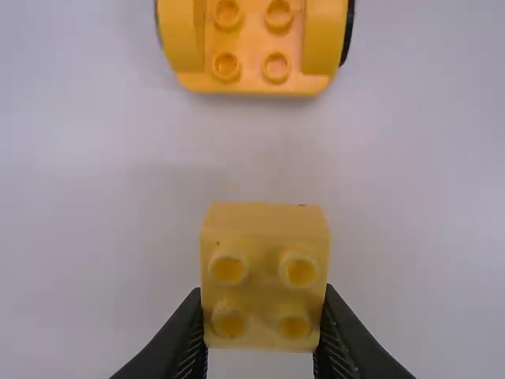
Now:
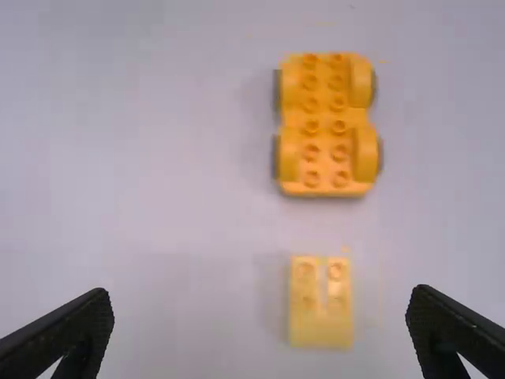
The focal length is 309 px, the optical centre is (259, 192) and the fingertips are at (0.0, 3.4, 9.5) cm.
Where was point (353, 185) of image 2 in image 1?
[297, 80]
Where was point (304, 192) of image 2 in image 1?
[215, 90]
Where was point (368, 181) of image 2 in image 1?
[323, 73]
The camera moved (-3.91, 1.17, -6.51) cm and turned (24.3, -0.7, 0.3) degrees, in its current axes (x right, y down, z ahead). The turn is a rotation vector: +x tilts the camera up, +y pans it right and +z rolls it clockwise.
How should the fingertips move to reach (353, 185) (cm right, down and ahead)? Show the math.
In image 1: (297, 80)
Lens distortion: small
With the camera's turn undone = (297, 80) rotated by (-24.3, 0.7, -0.3) degrees = (298, 215)
Disparity in x = 298 - 353 = -55 px
Pixels from centre = 298 - 259 = 39 px
Depth = (focal length × move right - pixels from centre × move ahead) / disparity = (309 × (-3.91) - 39 × (-6.51)) / (-55) = (-1208.19 - (-253.89)) / (-55) = -954.3 / (-55) = 17.4 cm
Right of the camera = (x - centre x) × depth / focal length = (353 - 259) × 17.4 / 309 = 5.3 cm
Down from the camera = (y - centre y) × depth / focal length = (185 - 192) × 17.4 / 309 = -0.4 cm
Offset = (right, down, depth) - fingertips = (5.3, -0.4, 17.4) - (0.0, 3.4, 9.5) = (5.3, -3.8, 7.9) cm
Between the fingers? no
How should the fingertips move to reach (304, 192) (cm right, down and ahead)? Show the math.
In image 1: (215, 90)
Lens distortion: small
With the camera's turn undone = (215, 90) rotated by (-24.3, 0.7, -0.3) degrees = (221, 225)
Disparity in x = 221 - 304 = -83 px
Pixels from centre = 221 - 259 = -38 px
Depth = (focal length × move right - pixels from centre × move ahead) / disparity = (309 × (-3.91) - (-38) × (-6.51)) / (-83) = (-1208.19 - 247.38) / (-83) = -1455.57 / (-83) = 17.5 cm
Right of the camera = (x - centre x) × depth / focal length = (304 - 259) × 17.5 / 309 = 2.5 cm
Down from the camera = (y - centre y) × depth / focal length = (192 - 192) × 17.5 / 309 = 0.0 cm
Offset = (right, down, depth) - fingertips = (2.5, 0.0, 17.5) - (0.0, 3.4, 9.5) = (2.5, -3.4, 8.0) cm
Between the fingers? no
